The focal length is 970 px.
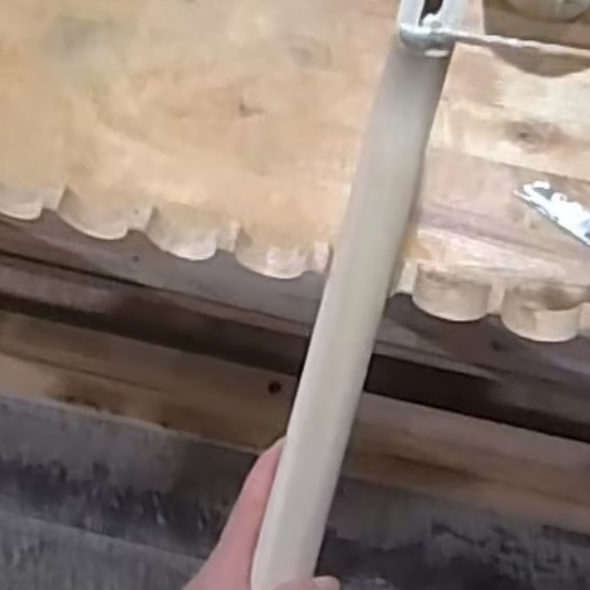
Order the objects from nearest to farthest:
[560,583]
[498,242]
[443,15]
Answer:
[443,15]
[498,242]
[560,583]

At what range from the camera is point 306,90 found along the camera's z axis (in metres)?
0.626

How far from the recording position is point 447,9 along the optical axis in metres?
0.480

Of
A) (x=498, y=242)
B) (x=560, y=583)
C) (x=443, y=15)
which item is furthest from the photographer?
(x=560, y=583)

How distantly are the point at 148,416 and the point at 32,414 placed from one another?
3.78 inches

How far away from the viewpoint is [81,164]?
1.984 ft

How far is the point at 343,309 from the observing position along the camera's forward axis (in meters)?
0.480

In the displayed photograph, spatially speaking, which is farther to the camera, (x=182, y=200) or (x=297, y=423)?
(x=182, y=200)

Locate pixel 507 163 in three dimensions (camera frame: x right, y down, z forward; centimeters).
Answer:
(13.2, -8.2, 60.2)

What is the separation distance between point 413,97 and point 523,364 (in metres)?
0.165

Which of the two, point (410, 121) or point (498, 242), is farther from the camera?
point (498, 242)

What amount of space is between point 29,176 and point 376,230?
234 mm

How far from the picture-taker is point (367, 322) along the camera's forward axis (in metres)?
0.481

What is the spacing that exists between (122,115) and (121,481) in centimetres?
26.8

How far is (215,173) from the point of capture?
0.605m

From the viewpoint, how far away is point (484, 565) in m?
0.680

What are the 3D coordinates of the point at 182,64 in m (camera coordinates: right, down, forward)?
(-0.073, -0.149, 0.639)

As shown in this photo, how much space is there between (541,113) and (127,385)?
34.2 cm

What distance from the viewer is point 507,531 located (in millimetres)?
698

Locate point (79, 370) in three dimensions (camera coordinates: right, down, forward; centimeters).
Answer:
(-15.5, 5.4, 69.9)

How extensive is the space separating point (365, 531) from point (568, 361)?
239 millimetres

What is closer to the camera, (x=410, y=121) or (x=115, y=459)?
(x=410, y=121)

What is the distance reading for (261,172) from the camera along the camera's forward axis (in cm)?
60.5
